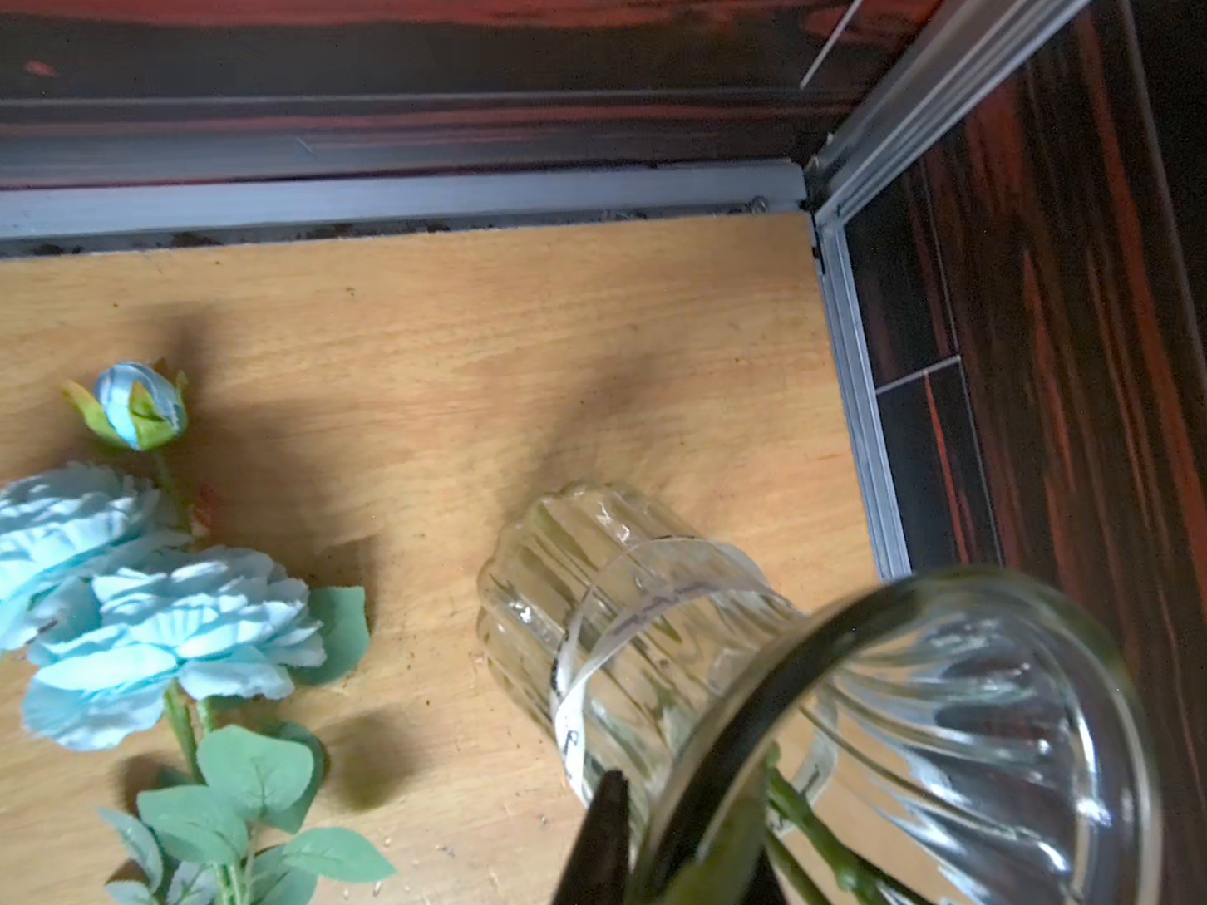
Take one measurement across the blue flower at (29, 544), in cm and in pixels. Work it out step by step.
Physical span ≈ 5.1 cm
Opposite edges: (1, 491), (77, 634)
Span in the image = √((77 - 1)² + (634 - 491)²) = 162 px
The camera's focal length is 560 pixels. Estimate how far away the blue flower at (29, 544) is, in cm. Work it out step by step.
Depth = focal length × physical span / span in the image = 560 × 5.1 / 162 = 17.6 cm
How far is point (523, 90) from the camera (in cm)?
24.5
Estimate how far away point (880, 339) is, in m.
0.363
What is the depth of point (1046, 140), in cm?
24.7
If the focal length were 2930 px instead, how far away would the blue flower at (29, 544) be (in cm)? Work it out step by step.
Depth = focal length × physical span / span in the image = 2930 × 5.1 / 162 = 92.2 cm
